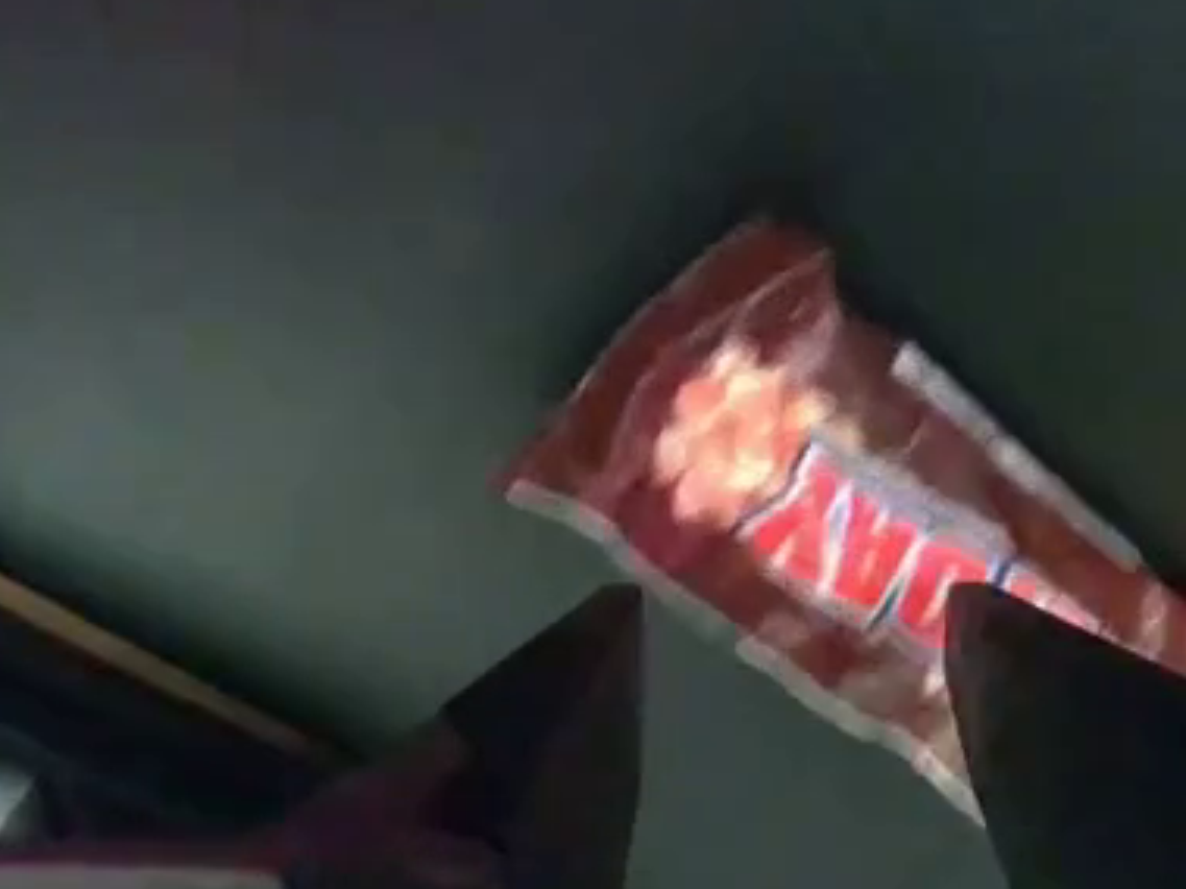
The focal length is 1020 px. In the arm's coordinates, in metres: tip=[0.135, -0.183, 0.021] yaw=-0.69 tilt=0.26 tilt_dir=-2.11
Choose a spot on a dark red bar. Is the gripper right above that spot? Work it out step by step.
Dark red bar: pixel (849, 527)
Going straight down, the gripper lands at: (777, 561)
Gap right in the picture: about 0.008 m
Gap up in the picture: about 0.004 m
Picture right, in the arm's axes = (cos(yaw), sin(yaw)) = (cos(-0.69), sin(-0.69)) = (0.771, -0.637)
Picture up, in the arm's axes = (-sin(yaw), cos(yaw)) = (0.637, 0.771)
Move = gap right * picture right + gap up * picture up = 0.008 * (0.771, -0.637) + 0.004 * (0.637, 0.771) = (0.009, -0.002) m
Target = tip + move = (0.135, -0.183) + (0.009, -0.002) = (0.144, -0.185) m
Length of the move = sqrt(0.009^2 + (-0.002)^2) = 0.009 m
Lined up (within 0.02 m)? 0.009 < 0.02, so yes
